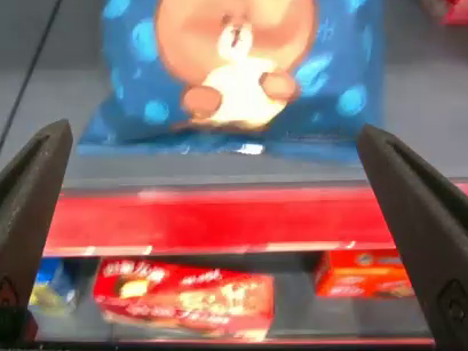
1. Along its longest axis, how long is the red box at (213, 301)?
0.219 m.
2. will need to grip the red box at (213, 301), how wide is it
0.082 m.
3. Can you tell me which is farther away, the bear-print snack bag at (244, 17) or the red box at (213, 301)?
The red box.
